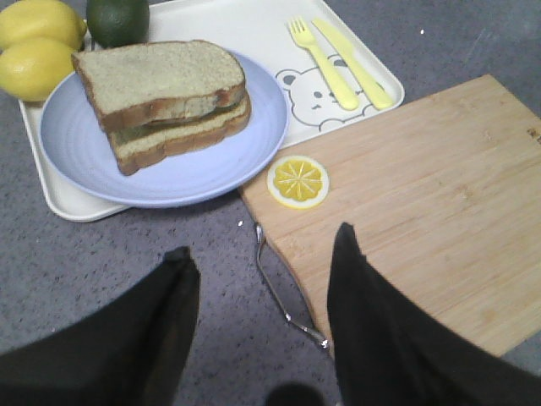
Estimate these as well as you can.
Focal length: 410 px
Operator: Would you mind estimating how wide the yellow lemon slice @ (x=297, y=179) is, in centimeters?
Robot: Approximately 5.6 centimetres.
